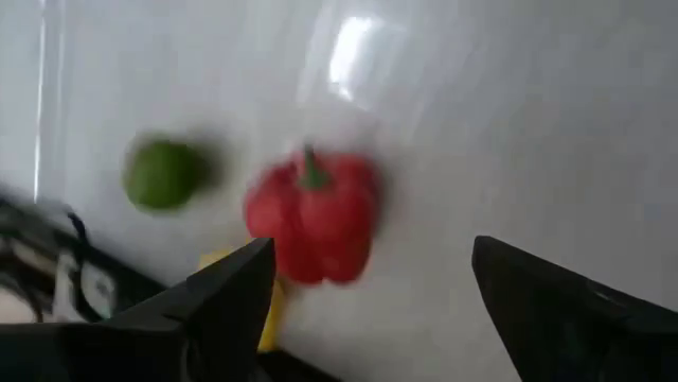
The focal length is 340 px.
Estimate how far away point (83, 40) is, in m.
0.248
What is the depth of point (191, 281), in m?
0.074
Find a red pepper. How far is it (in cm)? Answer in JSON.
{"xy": [311, 202], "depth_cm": 16.3}
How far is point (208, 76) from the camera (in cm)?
23.1
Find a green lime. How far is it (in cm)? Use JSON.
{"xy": [165, 166], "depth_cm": 19.8}
